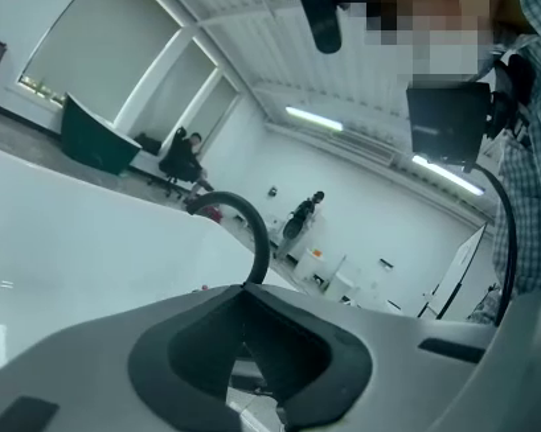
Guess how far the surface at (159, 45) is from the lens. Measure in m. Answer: 2.127 m
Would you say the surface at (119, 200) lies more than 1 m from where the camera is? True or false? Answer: false
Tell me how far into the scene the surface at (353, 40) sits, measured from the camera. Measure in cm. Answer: 174.9 cm
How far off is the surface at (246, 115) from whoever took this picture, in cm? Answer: 416.3 cm
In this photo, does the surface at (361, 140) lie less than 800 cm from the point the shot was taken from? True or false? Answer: true
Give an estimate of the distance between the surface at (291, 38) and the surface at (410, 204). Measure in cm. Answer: 372.3 cm
